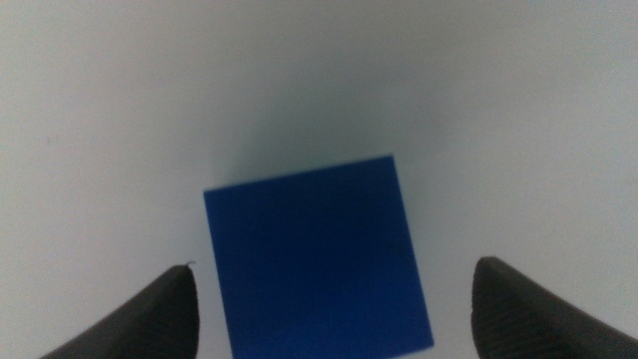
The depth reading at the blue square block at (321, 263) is 14.0 centimetres.
